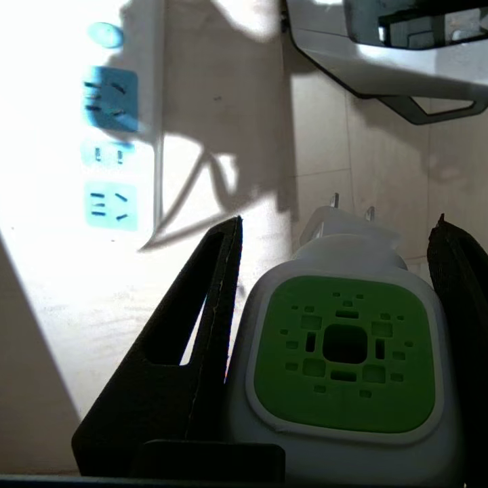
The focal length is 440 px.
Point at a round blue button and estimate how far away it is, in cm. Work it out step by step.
Location: (105, 32)
Endpoints: (88, 29), (122, 40)
Span in pixels = sqrt((122 - 88)**2 + (40 - 29)**2) = 36 px
True span ~ 2.0 cm
Depth = focal length * true span / span in pixels = 440 * 2.0 / 36 = 24.4 cm
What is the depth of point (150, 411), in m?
0.068
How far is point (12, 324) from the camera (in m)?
0.355
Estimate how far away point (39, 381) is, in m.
0.390
